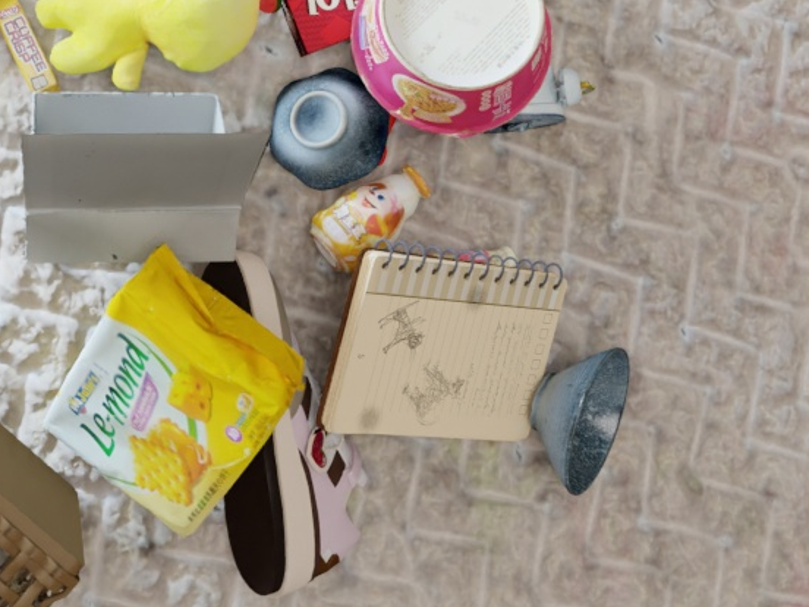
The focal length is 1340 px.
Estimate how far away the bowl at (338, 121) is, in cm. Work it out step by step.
Opposite edges: (271, 127), (391, 126)
True size across the line of sight ≈ 10.5 cm
Size in pixels = √((391 - 271)² + (127 - 126)²) = 120 px
Distance = focal length · true size / size in pixels = 1340 · 10.5 / 120 = 117.2 cm
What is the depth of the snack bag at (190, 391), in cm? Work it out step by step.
Opposite edges: (238, 304), (105, 479)
True size across the line of sight ≈ 17.5 cm
Size in pixels = √((238 - 105)² + (479 - 304)²) = 220 px
Distance = focal length · true size / size in pixels = 1340 · 17.5 / 220 = 106.6 cm
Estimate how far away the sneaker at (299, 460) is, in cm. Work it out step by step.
Opposite edges: (253, 253), (284, 594)
True size across the line of sight ≈ 29.4 cm
Size in pixels = √((284 - 253)² + (594 - 253)²) = 342 px
Distance = focal length · true size / size in pixels = 1340 · 29.4 / 342 = 115.2 cm
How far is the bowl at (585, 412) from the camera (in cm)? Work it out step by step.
Opposite edges: (621, 348), (570, 493)
True size across the line of sight ≈ 13.8 cm
Size in pixels = √((621 - 570)² + (493 - 348)²) = 154 px
Distance = focal length · true size / size in pixels = 1340 · 13.8 / 154 = 120.1 cm
